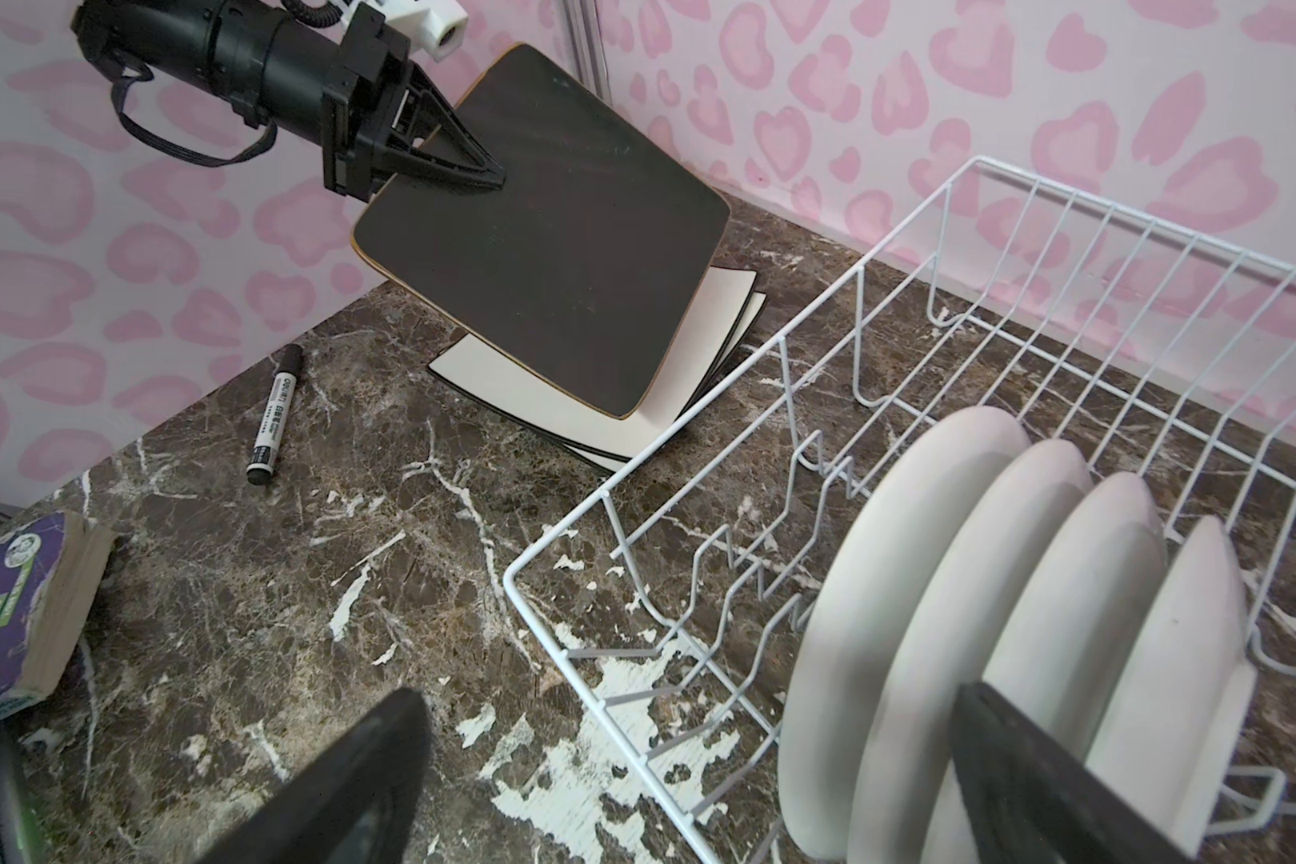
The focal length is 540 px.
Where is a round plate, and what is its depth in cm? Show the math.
Location: (894, 545)
Opposite edges: (785, 825), (974, 407)
Size in the image = √((974 - 785)² + (825 - 407)²) = 459 px
Real size ≈ 16.2 cm
Depth = focal length × real size / size in the image = 540 × 16.2 / 459 = 19.1 cm
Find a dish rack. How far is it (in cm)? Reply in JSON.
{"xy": [708, 558], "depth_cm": 37.1}
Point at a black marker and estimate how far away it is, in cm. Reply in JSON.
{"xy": [266, 449], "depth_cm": 43.9}
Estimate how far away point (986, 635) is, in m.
0.164
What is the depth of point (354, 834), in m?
0.080
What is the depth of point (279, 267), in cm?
55.8
